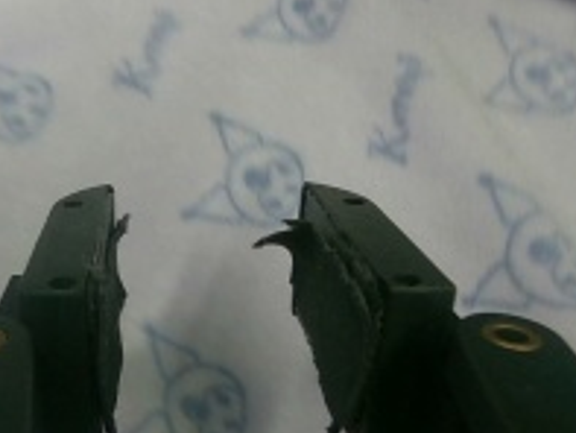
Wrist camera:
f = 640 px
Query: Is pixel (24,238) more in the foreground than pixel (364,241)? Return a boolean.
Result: false
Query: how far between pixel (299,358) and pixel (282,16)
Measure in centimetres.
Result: Around 9 cm.
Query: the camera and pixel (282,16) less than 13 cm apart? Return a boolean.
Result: false
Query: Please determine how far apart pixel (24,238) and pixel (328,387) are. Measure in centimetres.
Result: That's roughly 7 cm.
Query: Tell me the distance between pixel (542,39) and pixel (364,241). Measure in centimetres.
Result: roughly 12 cm
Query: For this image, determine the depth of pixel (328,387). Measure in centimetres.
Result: Roughly 9 cm from the viewpoint.
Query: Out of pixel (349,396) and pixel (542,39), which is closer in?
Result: Pretty sure it's pixel (349,396).
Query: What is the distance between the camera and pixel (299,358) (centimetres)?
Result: About 13 cm from the camera.
